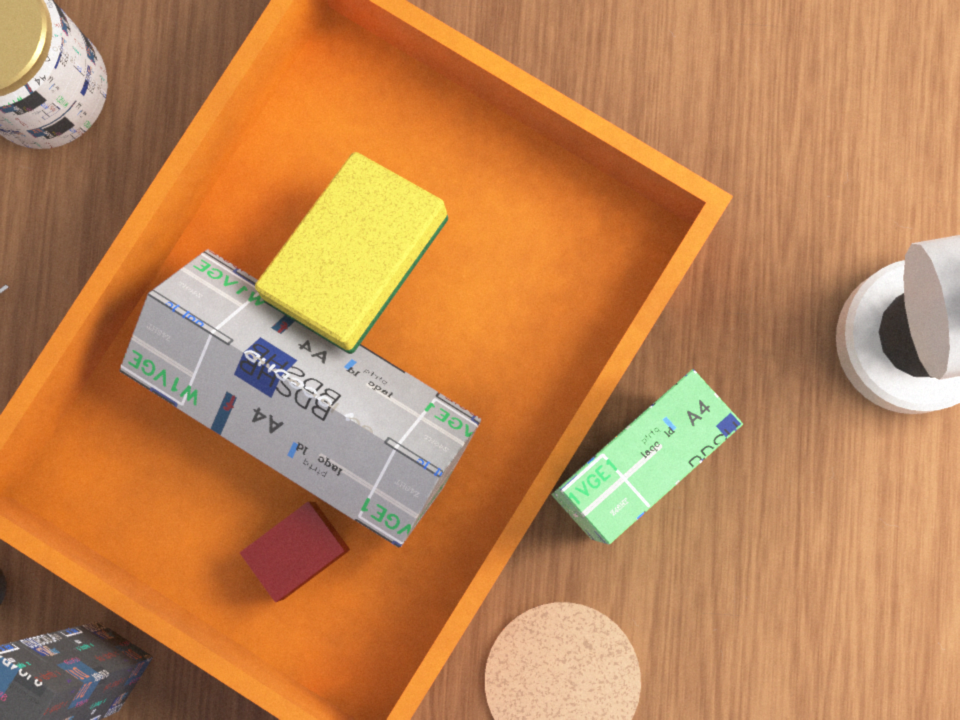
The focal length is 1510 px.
- For this image, determine the depth of the block at column 294, row 551.
- 91.9 cm.
- Please tell me the depth of the sponge at column 352, row 252 as seen from the camera.
- 89.7 cm.
- The box at column 298, row 397 — depth?
- 87.3 cm.
- I'd like to know the distance between the sponge at column 352, row 252 and the block at column 294, row 551.
- 18.5 cm.
- please estimate depth for pixel column 561, row 706
- 93.7 cm.
